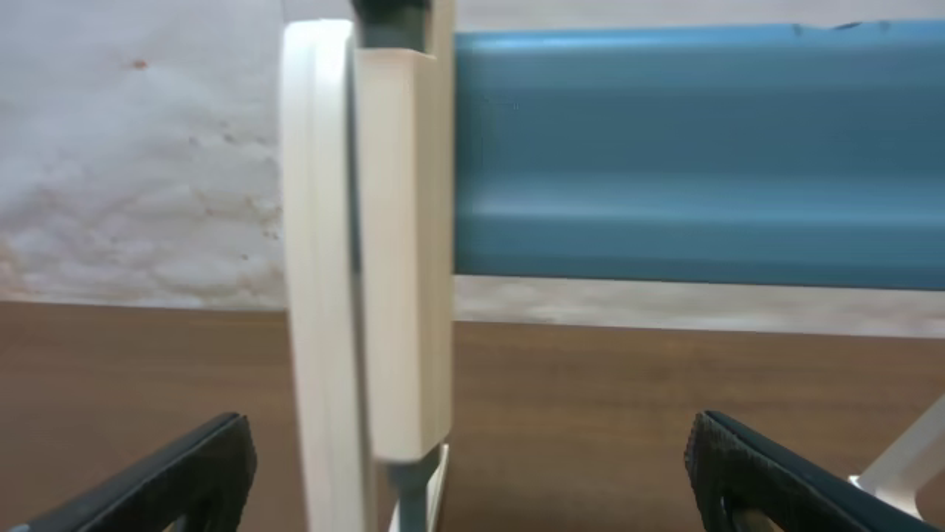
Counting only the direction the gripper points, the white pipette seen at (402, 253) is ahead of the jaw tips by four centimetres.
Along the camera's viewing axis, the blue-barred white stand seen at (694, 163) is fourteen centimetres out.
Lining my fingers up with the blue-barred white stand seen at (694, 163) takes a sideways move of six centimetres to the right.
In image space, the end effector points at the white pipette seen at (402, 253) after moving up.
